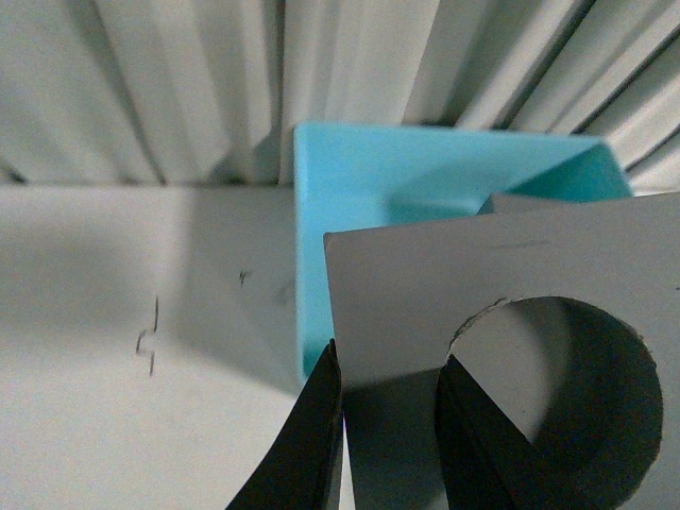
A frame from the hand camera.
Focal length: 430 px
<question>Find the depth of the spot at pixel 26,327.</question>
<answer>363 mm</answer>
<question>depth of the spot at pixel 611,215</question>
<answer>88 mm</answer>
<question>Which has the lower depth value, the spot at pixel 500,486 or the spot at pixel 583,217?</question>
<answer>The spot at pixel 500,486</answer>
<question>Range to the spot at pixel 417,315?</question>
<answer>87 mm</answer>
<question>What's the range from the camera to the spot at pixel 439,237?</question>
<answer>88 mm</answer>
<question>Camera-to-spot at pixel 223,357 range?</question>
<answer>371 mm</answer>
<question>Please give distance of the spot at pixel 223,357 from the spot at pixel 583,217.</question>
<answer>335 mm</answer>
